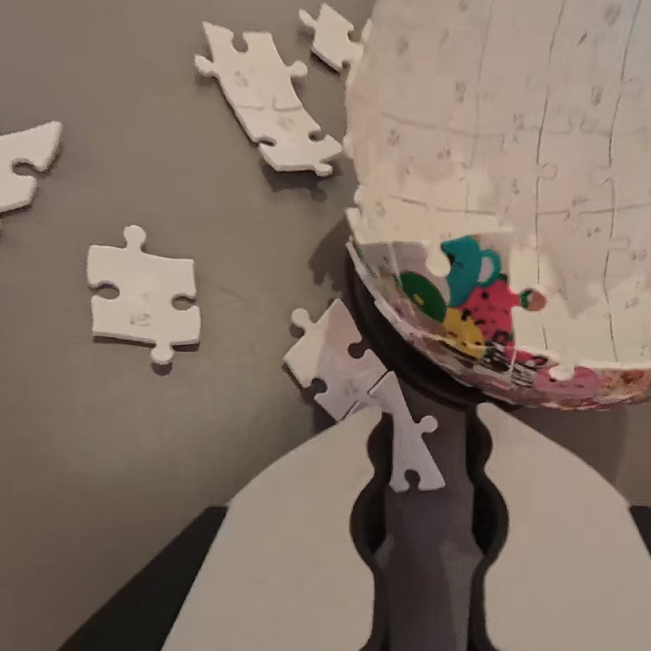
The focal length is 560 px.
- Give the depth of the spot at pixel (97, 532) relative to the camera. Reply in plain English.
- It's roughly 14.6 cm from the lens.
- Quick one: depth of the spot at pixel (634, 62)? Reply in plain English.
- That's 17.3 cm.
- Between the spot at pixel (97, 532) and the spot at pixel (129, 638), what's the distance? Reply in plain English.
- Around 8.2 cm, point to point.
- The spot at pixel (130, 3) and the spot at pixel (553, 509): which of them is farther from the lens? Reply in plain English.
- The spot at pixel (130, 3) is more distant.
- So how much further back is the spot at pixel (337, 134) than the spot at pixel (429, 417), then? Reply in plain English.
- Around 5.0 cm, I think.
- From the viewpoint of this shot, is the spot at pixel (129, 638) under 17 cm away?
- yes
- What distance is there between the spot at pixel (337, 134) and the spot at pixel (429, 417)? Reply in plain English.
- roughly 11.2 cm
